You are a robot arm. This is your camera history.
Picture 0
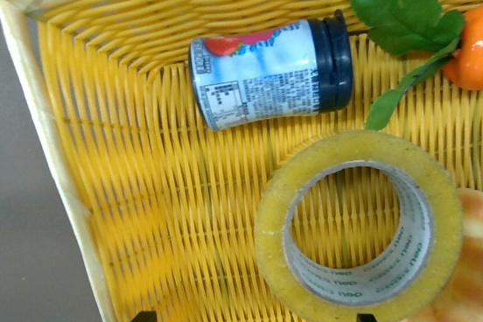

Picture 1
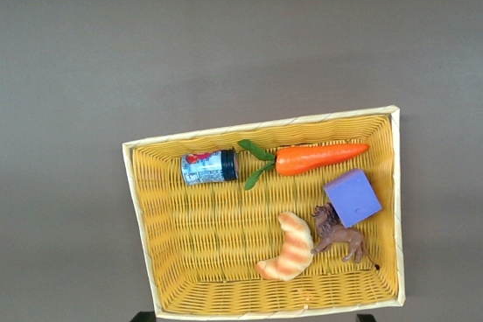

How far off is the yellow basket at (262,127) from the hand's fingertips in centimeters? 34.2 cm.
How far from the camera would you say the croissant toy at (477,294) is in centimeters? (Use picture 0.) 20.9 cm.
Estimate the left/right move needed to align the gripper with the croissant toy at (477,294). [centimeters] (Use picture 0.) 13.3 cm right.
